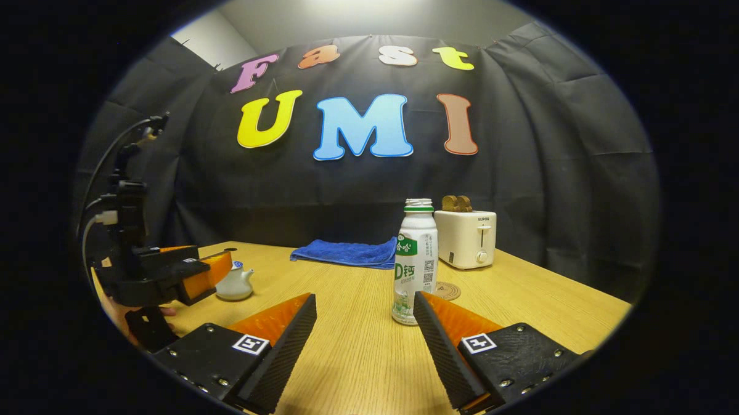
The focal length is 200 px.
<question>camera to pixel [497, 259] distance pls
Reply in plain English.</question>
<answer>Close to 499 mm.</answer>
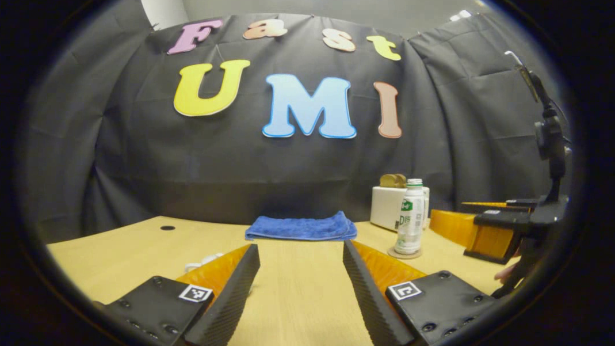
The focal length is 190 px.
<question>camera to pixel [288, 154] distance pls
Reply in plain English.</question>
<answer>Close to 713 mm.</answer>
